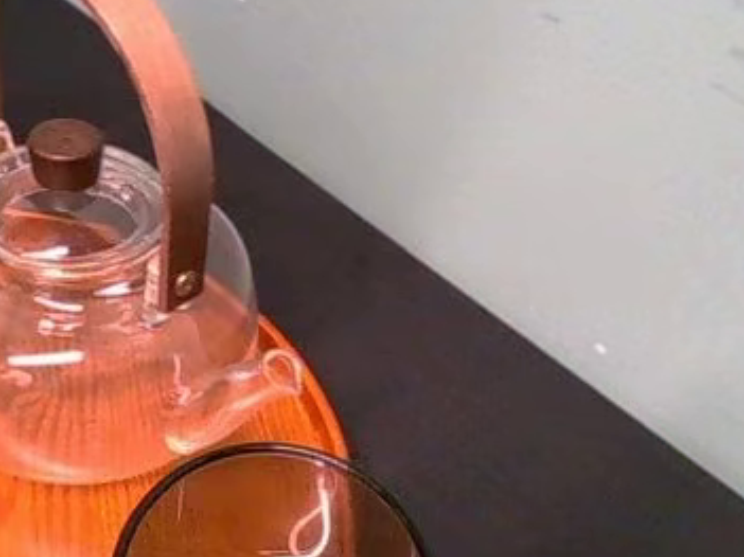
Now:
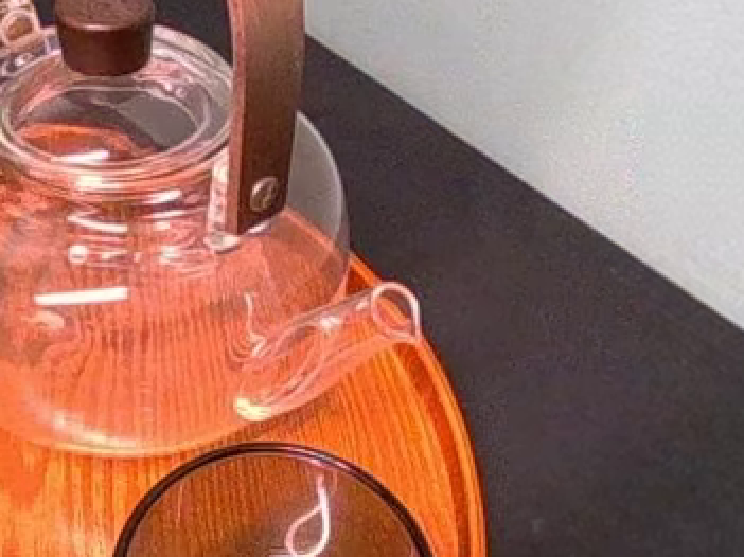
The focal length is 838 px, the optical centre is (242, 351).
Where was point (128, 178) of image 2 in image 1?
[83, 270]
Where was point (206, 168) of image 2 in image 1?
[143, 262]
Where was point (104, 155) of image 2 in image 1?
[65, 251]
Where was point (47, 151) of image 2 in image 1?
[20, 248]
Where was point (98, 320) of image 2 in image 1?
[57, 376]
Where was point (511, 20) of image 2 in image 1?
[397, 123]
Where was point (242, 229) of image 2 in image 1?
[171, 308]
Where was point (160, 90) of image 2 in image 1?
[108, 191]
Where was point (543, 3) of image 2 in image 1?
[420, 112]
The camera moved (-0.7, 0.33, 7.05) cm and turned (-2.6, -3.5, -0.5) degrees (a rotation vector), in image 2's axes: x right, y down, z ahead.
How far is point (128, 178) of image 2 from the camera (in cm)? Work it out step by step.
In image 1: (83, 270)
Lens distortion: small
With the camera's turn undone = (83, 270) rotated by (2.6, 3.5, 0.5) degrees = (136, 231)
Disparity in y = 231 - 178 = 53 px
Pixels from centre = 231 - 351 = -120 px
Depth = (focal length × move down - pixels from centre × move ahead) / disparity = (838 × 0.33 - (-120) × 7.05) / 53 = (276.54 - (-846)) / 53 = 1122.54 / 53 = 21.2 cm
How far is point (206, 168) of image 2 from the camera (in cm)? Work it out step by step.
In image 1: (143, 262)
Lens distortion: small
With the camera's turn undone = (143, 262) rotated by (2.6, 3.5, 0.5) degrees = (195, 223)
Disparity in y = 223 - 168 = 55 px
Pixels from centre = 223 - 351 = -128 px
Depth = (focal length × move down - pixels from centre × move ahead) / disparity = (838 × 0.33 - (-128) × 7.05) / 55 = (276.54 - (-902.4)) / 55 = 1178.94 / 55 = 21.4 cm
